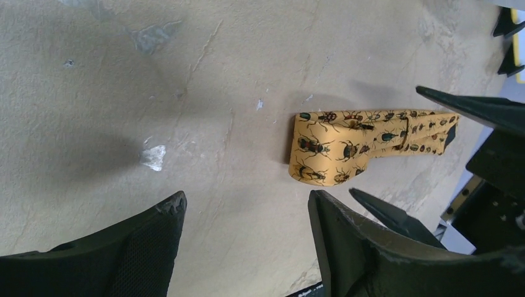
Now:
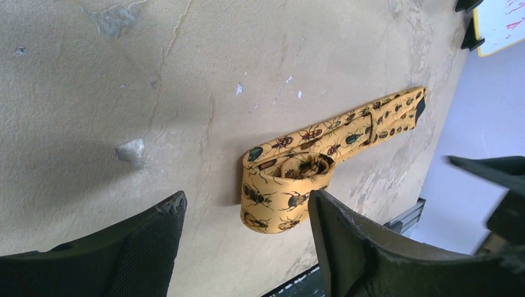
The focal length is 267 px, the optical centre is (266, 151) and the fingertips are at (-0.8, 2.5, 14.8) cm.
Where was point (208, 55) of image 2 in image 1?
[233, 72]
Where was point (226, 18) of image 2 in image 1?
[253, 38]
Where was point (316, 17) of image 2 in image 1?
[341, 39]
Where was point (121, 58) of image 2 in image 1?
[152, 72]
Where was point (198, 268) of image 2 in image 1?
[204, 270]
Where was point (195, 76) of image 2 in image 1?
[219, 91]
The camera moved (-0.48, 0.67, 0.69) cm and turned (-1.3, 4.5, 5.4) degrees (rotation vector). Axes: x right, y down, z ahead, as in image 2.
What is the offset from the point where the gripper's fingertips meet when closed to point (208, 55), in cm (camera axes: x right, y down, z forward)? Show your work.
Match in image 1: (233, 72)
Lens distortion: small
Corrected for the turn = (233, 72) rotated by (1.3, -4.5, -5.4) degrees = (203, 69)
Shift in y = 69 − 55 = 14 px
Pixels from centre = 69 − 151 = -82 px
Depth = (focal length × move down − pixels from centre × move ahead) ÷ shift = (267 × 0.67 − (-82) × 0.69) ÷ 14 = (178.89 − (-56.58)) ÷ 14 = 235.47 ÷ 14 = 16.8 cm
Right of the camera = (x − centre x) × depth ÷ focal length = (208 − 266) × 16.8 ÷ 267 = -3.6 cm
Down from the camera = (y − centre y) × depth ÷ focal length = (55 − 151) × 16.8 ÷ 267 = -6.0 cm
From the fingertips = (right, down, depth) − fingertips = (-3.6, -6.0, 16.8) − (-0.8, 2.5, 14.8) = (-2.8, -8.5, 2.0) cm
Would the fingertips close on that exact spot? no
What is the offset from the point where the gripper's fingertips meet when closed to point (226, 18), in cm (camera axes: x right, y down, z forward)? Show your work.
Match in image 1: (253, 38)
Lens distortion: small
Corrected for the turn = (253, 38) rotated by (1.3, -4.5, -5.4) degrees = (221, 33)
Shift in y = 33 − 18 = 15 px
Pixels from centre = 33 − 151 = -118 px
Depth = (focal length × move down − pixels from centre × move ahead) ÷ shift = (267 × 0.67 − (-118) × 0.69) ÷ 15 = (178.89 − (-81.42)) ÷ 15 = 260.31 ÷ 15 = 17.4 cm
Right of the camera = (x − centre x) × depth ÷ focal length = (226 − 266) × 17.4 ÷ 267 = -2.6 cm
Down from the camera = (y − centre y) × depth ÷ focal length = (18 − 151) × 17.4 ÷ 267 = -8.7 cm
From the fingertips = (right, down, depth) − fingertips = (-2.6, -8.7, 17.4) − (-0.8, 2.5, 14.8) = (-1.8, -11.2, 2.6) cm
Would the fingertips close on that exact spot? no
